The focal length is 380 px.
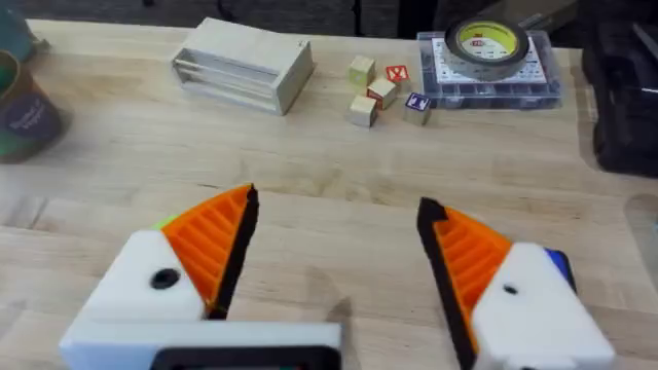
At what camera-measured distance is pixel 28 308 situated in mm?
426

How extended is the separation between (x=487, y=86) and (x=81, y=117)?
60.2 centimetres

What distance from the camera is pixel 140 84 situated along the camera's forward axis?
0.608 m

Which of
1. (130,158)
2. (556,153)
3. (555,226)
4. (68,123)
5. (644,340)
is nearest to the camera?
(644,340)

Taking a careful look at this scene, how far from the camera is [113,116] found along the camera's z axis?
0.574 m

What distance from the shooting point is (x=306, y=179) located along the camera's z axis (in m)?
0.495

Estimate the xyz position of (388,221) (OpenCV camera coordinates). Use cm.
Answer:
(6.6, 5.1, 45.7)

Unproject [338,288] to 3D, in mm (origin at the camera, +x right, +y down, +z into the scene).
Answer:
(6, 121, 418)

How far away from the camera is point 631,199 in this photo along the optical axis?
45.3 cm

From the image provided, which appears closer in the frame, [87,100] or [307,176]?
[307,176]

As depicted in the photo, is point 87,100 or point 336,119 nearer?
point 336,119

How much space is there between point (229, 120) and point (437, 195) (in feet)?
1.032

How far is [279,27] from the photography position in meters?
2.066

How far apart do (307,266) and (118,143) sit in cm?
34.0

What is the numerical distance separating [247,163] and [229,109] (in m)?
0.108

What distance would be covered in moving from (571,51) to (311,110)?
421mm

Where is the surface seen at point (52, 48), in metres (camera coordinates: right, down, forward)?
(-0.501, -0.233, 0.670)

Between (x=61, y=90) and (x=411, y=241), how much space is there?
60.1 centimetres

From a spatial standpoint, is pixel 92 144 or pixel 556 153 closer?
pixel 556 153

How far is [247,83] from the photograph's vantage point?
0.565m

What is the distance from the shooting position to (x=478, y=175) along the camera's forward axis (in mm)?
483

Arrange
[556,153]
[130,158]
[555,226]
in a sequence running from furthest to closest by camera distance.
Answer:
[130,158] > [556,153] > [555,226]

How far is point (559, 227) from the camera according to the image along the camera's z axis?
1.444 ft
